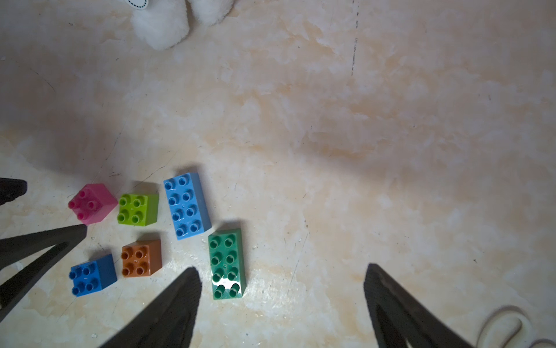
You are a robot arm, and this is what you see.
Relative to the camera, the dark green brick at (227, 263) sits at a depth of 20.8 centimetres.
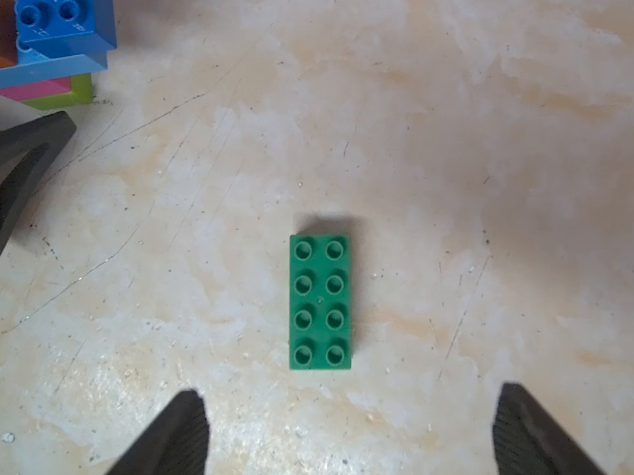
Relative to the camera, the lime green square brick at (77, 93) sits at a depth of 24.7 centimetres.
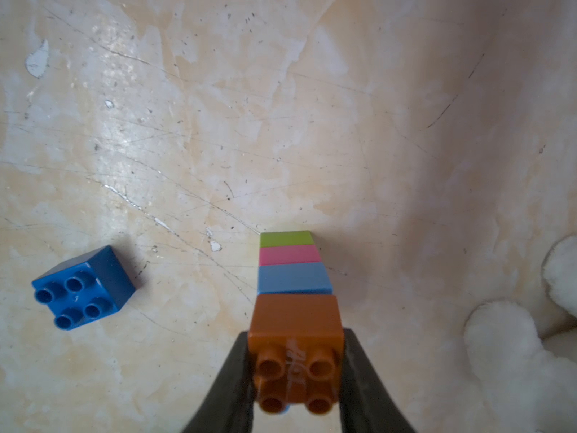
Relative to the camera, the orange brick at (294, 318) sits at a depth of 8.6 centimetres.
